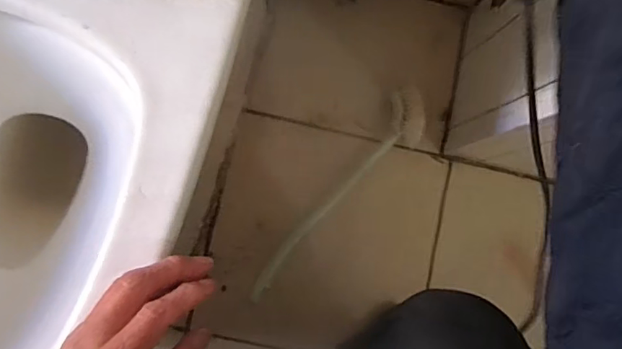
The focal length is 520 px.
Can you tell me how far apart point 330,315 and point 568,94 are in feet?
1.868

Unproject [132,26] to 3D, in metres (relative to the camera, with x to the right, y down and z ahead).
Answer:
(-0.129, -0.107, 0.373)

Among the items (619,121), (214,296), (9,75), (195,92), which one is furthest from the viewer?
(214,296)

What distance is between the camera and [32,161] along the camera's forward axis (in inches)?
21.70

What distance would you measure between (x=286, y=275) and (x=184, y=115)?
43.9 centimetres

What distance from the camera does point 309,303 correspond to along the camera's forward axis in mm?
762

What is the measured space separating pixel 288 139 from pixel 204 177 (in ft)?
0.449

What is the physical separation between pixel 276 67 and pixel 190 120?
17.60 inches

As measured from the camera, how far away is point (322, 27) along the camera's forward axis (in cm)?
81.2

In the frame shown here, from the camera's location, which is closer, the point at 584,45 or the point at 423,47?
the point at 584,45

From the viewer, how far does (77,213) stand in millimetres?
532

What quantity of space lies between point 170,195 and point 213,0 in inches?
5.79

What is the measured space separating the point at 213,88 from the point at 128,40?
0.070 m

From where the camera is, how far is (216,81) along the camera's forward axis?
37.4cm

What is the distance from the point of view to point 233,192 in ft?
2.482

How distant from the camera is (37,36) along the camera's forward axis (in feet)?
1.349

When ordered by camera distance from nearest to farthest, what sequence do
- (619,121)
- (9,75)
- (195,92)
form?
(619,121)
(195,92)
(9,75)

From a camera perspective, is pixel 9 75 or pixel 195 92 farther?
pixel 9 75

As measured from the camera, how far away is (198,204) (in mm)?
740

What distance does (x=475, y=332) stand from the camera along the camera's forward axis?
370 mm

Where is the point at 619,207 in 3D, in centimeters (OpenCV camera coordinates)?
(14.2, 1.5, 23.8)

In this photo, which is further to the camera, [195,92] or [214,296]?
[214,296]

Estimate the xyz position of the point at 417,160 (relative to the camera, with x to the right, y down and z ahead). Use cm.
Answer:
(16.1, -2.1, 78.1)
